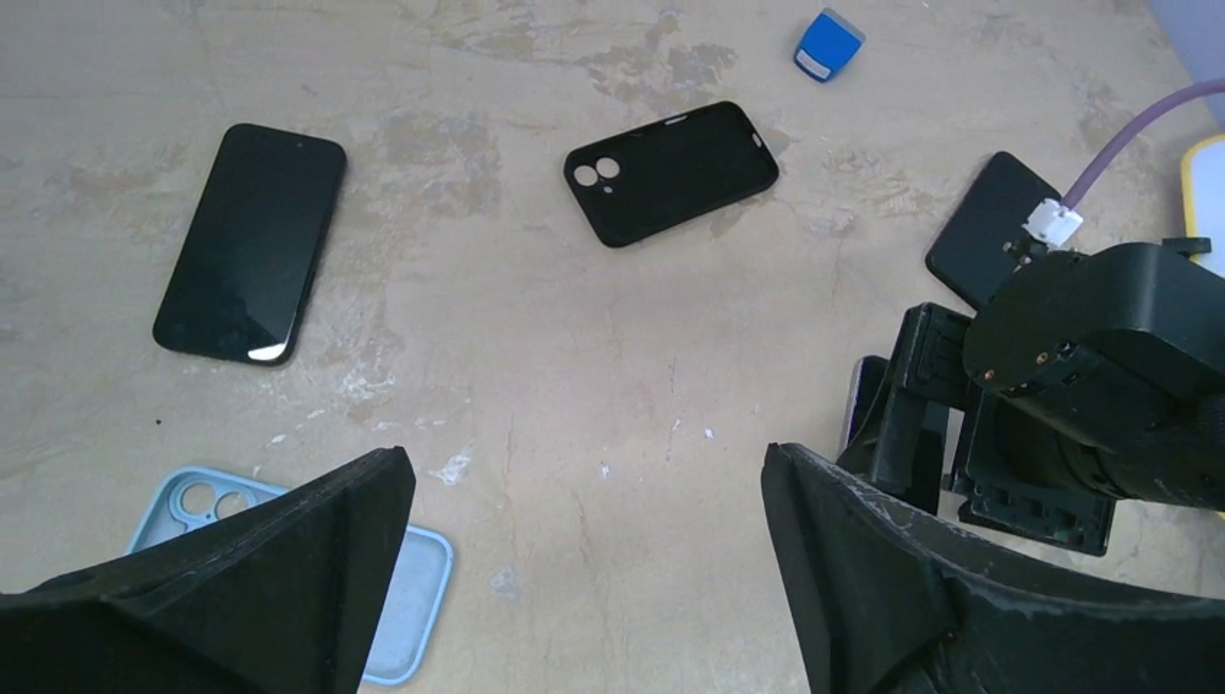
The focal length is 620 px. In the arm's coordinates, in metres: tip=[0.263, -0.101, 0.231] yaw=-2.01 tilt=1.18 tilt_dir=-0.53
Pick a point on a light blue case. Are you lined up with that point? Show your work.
Light blue case: pixel (426, 557)
Going straight down, the gripper lands at: (524, 525)
Offset right in the image ≈ -0.052 m
Offset up in the image ≈ -0.018 m
Image right, in the arm's axes = (cos(yaw), sin(yaw)) = (cos(-2.01), sin(-2.01)) = (-0.425, -0.905)
Image up, in the arm's axes = (-sin(yaw), cos(yaw)) = (0.905, -0.425)
Move = offset right · image right + offset up · image up = -0.052 · (-0.425, -0.905) + (-0.018) · (0.905, -0.425) = (0.006, 0.055) m
Goal = tip + move = (0.263, -0.101) + (0.006, 0.055) = (0.269, -0.046) m
Distance to move = √(0.006² + 0.055²) = 0.055 m
Lined up (within 0.02 m)? 0.055 ≥ 0.02, so no
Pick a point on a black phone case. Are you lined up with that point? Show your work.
Black phone case: pixel (971, 263)
Going straight down, the gripper lands at: (524, 525)
Offset right in the image ≈ 0.330 m
Offset up in the image ≈ 0.199 m
Image right, in the arm's axes = (cos(yaw), sin(yaw)) = (cos(-2.01), sin(-2.01)) = (-0.425, -0.905)
Image up, in the arm's axes = (-sin(yaw), cos(yaw)) = (0.905, -0.425)
Move = offset right · image right + offset up · image up = 0.330 · (-0.425, -0.905) + 0.199 · (0.905, -0.425) = (0.040, -0.383) m
Goal = tip + move = (0.263, -0.101) + (0.040, -0.383) = (0.303, -0.484) m
Distance to move = √(0.040² + (-0.383)²) = 0.385 m
Lined up (within 0.02 m)? 0.385 ≥ 0.02, so no
